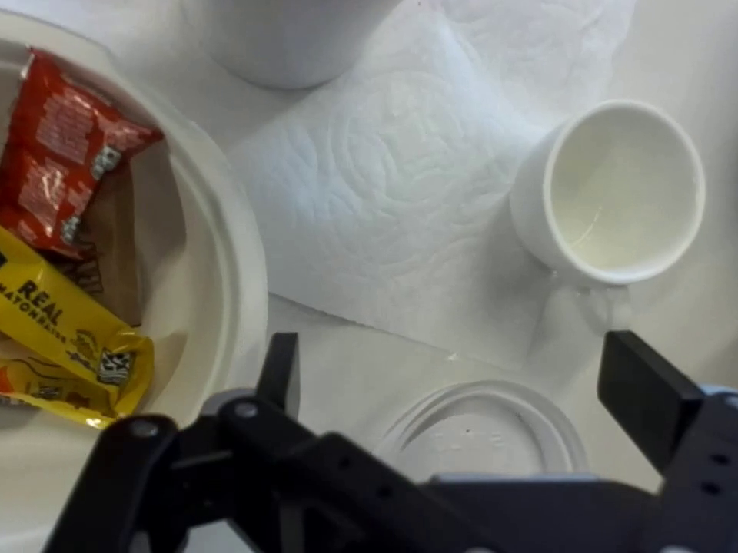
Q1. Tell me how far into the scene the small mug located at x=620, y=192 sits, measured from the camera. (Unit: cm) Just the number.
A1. 22.3

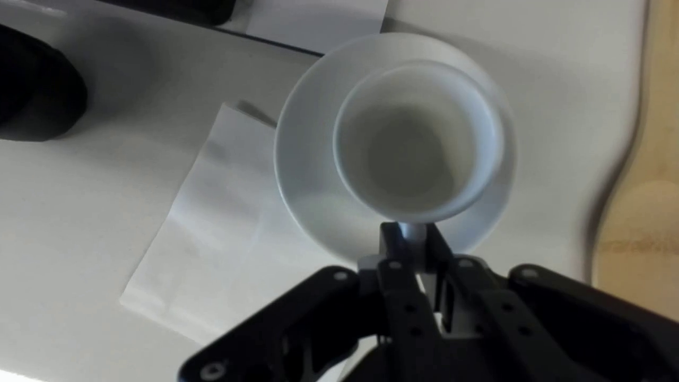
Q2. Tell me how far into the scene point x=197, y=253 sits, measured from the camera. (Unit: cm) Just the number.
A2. 20.1

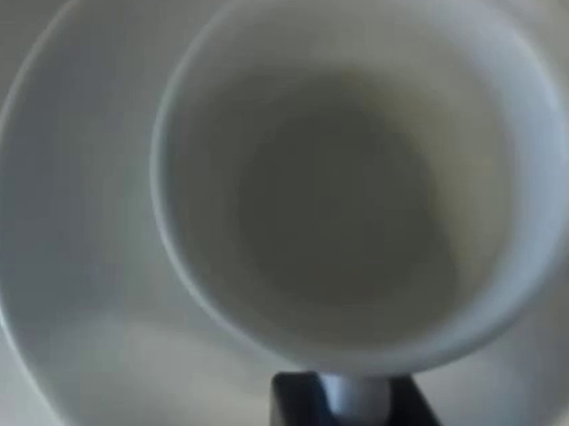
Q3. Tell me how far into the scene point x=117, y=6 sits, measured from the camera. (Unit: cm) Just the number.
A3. 17.2

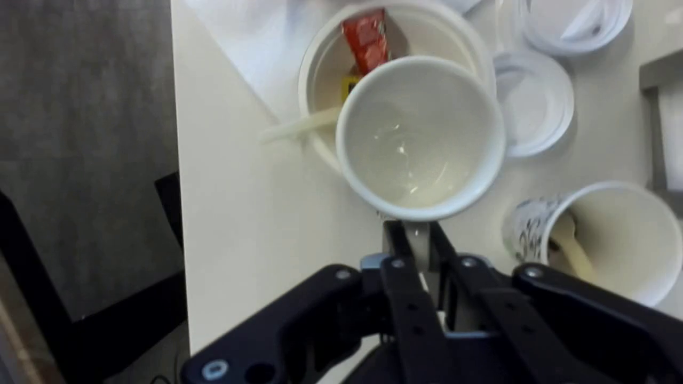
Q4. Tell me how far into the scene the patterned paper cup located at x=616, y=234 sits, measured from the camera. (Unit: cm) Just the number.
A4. 29.6

